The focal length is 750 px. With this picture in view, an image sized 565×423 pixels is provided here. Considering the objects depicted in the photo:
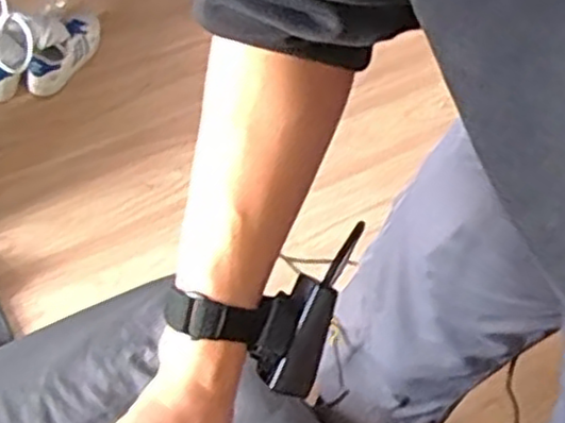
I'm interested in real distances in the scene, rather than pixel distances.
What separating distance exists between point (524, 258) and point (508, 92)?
28.3 centimetres

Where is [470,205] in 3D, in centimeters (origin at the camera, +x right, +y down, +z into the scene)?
(14.7, -0.5, 61.1)

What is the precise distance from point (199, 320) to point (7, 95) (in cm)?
139.3

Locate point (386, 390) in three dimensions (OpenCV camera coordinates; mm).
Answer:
(119, 208, 888)

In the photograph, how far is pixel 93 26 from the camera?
1.754 meters

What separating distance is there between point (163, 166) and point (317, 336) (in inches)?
46.53

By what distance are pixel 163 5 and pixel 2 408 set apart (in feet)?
4.331

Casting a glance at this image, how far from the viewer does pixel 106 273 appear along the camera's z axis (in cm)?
145.0

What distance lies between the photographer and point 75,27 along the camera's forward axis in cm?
172.6

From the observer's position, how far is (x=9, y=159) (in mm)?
1570

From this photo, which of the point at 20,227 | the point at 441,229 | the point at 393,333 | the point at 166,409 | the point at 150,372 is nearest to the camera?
the point at 166,409

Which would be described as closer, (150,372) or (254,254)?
(254,254)

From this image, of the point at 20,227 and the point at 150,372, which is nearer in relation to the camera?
the point at 150,372

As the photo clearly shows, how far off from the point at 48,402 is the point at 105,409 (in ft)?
0.226

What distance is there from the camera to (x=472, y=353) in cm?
75.8

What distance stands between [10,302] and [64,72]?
0.582 meters

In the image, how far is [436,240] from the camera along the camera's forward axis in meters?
0.657

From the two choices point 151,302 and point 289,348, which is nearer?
point 289,348

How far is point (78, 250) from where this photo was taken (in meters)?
1.468

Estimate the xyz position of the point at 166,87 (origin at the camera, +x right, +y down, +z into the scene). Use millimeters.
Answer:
(-270, -289, 1721)

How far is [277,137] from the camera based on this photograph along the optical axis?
41.9cm

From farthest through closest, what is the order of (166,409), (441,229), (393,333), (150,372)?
(150,372) → (393,333) → (441,229) → (166,409)

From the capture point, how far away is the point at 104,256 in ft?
4.812
